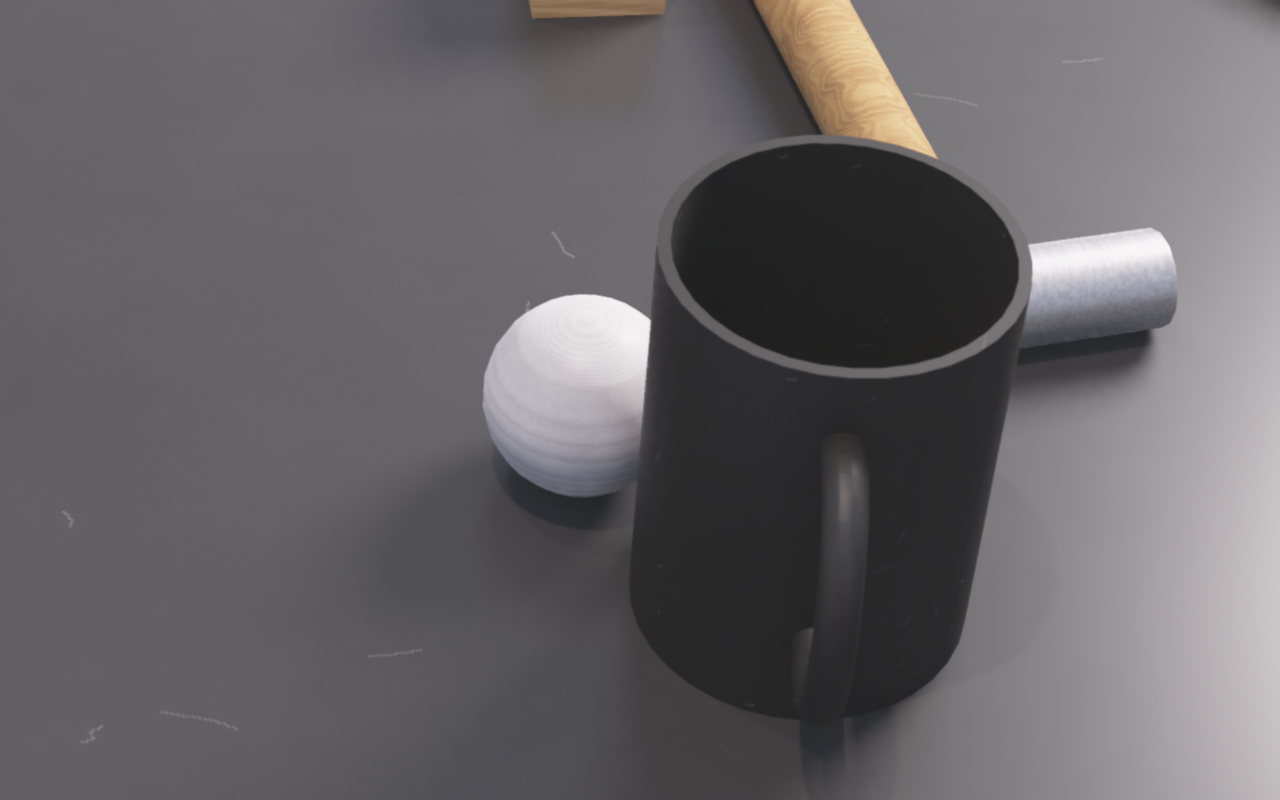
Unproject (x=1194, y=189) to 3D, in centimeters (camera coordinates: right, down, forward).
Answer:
(15.9, -6.0, 82.4)

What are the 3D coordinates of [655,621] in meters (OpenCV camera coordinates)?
(0.004, 0.052, 0.675)

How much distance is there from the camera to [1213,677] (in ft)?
2.25

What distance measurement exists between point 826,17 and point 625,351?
0.18m

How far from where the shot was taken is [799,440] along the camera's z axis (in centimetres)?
60.9

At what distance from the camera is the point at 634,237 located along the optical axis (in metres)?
0.79

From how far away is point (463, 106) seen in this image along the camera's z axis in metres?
0.83

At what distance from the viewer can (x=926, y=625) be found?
66.0cm

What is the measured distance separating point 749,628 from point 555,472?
0.232 ft

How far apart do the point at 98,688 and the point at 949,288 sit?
21.7 centimetres

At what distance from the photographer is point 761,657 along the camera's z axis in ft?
2.15

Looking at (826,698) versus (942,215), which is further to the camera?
(942,215)

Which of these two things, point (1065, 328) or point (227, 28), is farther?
point (227, 28)

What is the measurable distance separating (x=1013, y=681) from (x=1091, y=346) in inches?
4.94

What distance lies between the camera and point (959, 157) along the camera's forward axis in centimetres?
82.9

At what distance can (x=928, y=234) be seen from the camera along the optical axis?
66.1 cm
